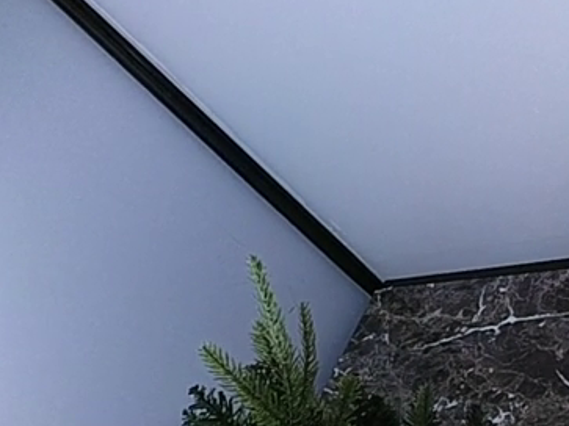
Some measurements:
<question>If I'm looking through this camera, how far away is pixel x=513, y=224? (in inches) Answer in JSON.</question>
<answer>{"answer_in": 29.2}</answer>
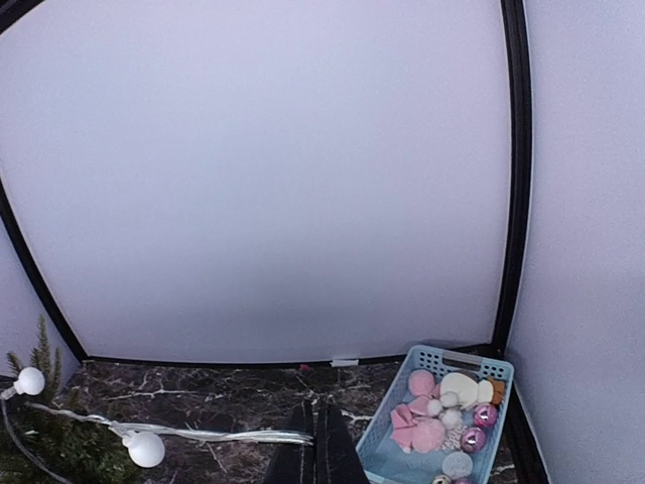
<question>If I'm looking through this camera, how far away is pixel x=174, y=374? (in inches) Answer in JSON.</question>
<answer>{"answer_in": 31.0}</answer>
